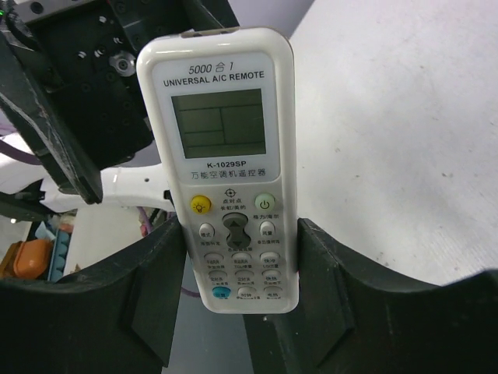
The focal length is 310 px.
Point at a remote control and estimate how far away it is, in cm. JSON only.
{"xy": [216, 87], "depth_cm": 9.4}
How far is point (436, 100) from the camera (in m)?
0.303
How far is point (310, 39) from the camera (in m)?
0.520
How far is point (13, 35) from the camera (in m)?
0.147
